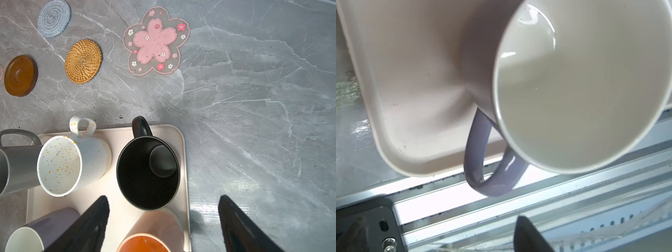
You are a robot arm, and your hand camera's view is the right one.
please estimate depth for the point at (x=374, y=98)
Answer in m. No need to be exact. It's roughly 0.17 m from the lens.
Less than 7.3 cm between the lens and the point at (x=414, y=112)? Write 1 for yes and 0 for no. 0
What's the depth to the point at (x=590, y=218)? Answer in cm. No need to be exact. It's 28 cm away.
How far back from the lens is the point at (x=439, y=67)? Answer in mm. Its depth is about 178 mm.
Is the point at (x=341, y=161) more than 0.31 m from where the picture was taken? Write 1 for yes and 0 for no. 0
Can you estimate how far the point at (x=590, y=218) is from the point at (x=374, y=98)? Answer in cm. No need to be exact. Around 22 cm, point to point.
